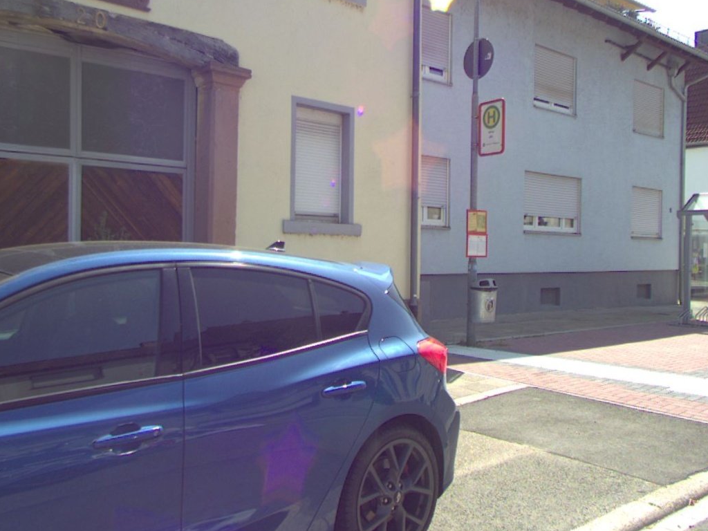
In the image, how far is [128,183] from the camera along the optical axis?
286 inches

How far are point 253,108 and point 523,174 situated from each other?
8658mm

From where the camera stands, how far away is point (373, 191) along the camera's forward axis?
9491 mm

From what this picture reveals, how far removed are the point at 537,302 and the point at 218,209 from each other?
32.8ft

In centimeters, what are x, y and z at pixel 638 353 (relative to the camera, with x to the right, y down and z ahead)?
(385, 116, 974)

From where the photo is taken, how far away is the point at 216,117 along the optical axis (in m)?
7.60

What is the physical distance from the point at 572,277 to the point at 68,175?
12.9 m

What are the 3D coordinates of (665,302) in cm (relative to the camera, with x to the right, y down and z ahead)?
(861, 98, 1992)

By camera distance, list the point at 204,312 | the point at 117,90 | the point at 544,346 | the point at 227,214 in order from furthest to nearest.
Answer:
the point at 544,346 → the point at 227,214 → the point at 117,90 → the point at 204,312

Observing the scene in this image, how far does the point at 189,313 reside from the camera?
2.58m

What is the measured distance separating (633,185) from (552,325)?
7.35m

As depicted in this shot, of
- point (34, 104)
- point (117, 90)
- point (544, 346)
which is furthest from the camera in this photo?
point (544, 346)

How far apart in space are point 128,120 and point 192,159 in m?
0.85

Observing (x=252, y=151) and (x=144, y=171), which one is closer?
(x=144, y=171)

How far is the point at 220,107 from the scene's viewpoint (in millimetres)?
7601

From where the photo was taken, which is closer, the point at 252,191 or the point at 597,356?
the point at 252,191

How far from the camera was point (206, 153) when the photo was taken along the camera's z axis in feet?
25.2

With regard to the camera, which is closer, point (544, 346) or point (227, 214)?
point (227, 214)

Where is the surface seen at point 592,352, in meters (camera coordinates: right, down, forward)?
(3.22, 1.14, 9.71)

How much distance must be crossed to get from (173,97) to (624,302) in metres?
14.3

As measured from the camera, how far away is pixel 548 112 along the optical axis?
52.0 feet

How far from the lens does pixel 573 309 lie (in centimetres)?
1648

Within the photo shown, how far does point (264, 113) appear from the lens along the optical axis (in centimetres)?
814
